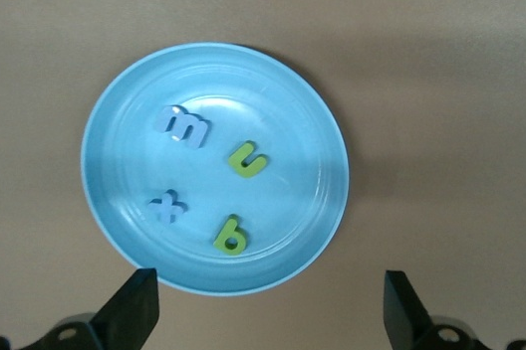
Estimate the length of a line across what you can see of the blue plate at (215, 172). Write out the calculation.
Real span: about 19.7 cm
Edge pixels: (99, 100), (331, 236)
Apparent span = sqrt((331 - 99)^2 + (236 - 100)^2) = 269 px
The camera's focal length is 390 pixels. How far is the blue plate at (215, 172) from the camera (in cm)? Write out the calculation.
Depth = focal length * real span / apparent span = 390 * 19.7 / 269 = 28.6 cm
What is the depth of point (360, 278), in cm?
33.6
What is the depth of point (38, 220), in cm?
32.9
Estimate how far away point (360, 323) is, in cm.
34.9
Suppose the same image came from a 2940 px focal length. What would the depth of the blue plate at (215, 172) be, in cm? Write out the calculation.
Depth = focal length * real span / apparent span = 2940 * 19.7 / 269 = 215.3 cm
